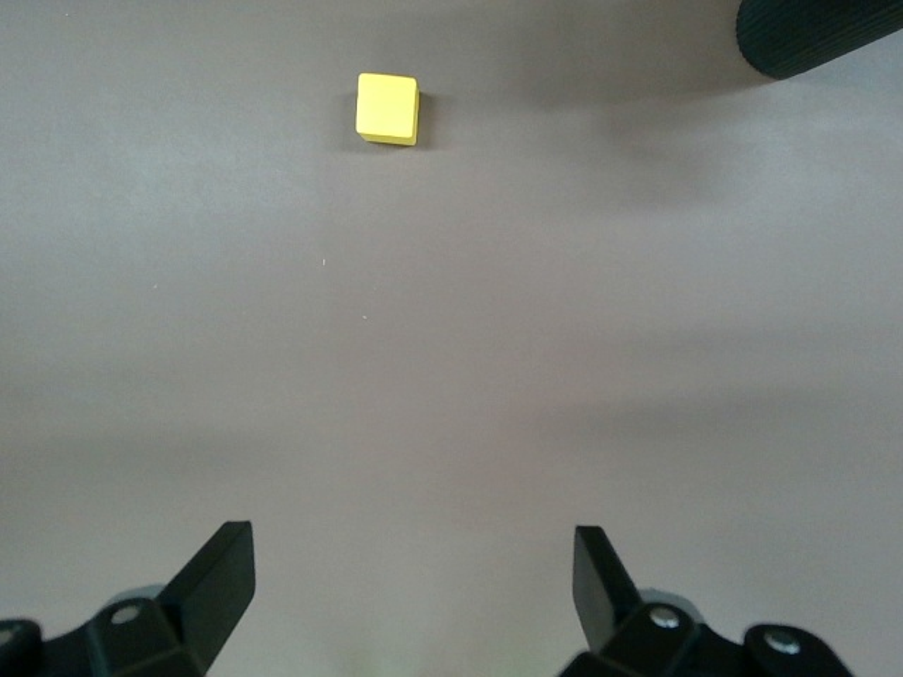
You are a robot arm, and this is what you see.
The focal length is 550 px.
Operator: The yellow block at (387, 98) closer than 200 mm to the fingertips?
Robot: no
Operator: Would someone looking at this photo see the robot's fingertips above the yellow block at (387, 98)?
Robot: no
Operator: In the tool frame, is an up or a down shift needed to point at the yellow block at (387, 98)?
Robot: up
